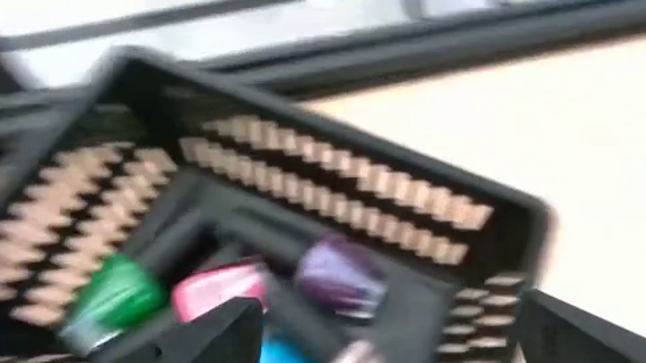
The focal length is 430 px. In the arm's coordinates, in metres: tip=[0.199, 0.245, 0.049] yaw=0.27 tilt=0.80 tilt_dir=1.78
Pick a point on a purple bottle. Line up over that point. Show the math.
Purple bottle: at (338, 278)
Where the gripper would land: (369, 344)
Gap right in the picture ≈ -0.012 m
Gap up in the picture ≈ 0.020 m
Picture right, in the arm's axes = (cos(yaw), sin(yaw)) = (cos(0.27), sin(0.27)) = (0.964, 0.267)
Picture up, in the arm's axes = (-sin(yaw), cos(yaw)) = (-0.267, 0.964)
Move = gap right × picture right + gap up × picture up = -0.012 × (0.964, 0.267) + 0.020 × (-0.267, 0.964) = (-0.017, 0.016) m
New position = tip + move = (0.199, 0.245) + (-0.017, 0.016) = (0.182, 0.261) m
Length of the move = √((-0.017)² + 0.016²) = 0.023 m
Lined up to begin with (within 0.02 m)? 0.023 ≥ 0.02, so no
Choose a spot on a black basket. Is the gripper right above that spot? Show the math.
Black basket: at (162, 117)
Where the gripper would land: (369, 344)
Gap right in the picture ≈ -0.082 m
Gap up in the picture ≈ 0.082 m
Picture right, in the arm's axes = (cos(yaw), sin(yaw)) = (cos(0.27), sin(0.27)) = (0.964, 0.267)
Picture up, in the arm's axes = (-sin(yaw), cos(yaw)) = (-0.267, 0.964)
Move = gap right × picture right + gap up × picture up = -0.082 × (0.964, 0.267) + 0.082 × (-0.267, 0.964) = (-0.101, 0.057) m
New position = tip + move = (0.199, 0.245) + (-0.101, 0.057) = (0.098, 0.302) m
Length of the move = √((-0.101)² + 0.057²) = 0.116 m
Lined up (within 0.02 m)? 0.116 ≥ 0.02, so no
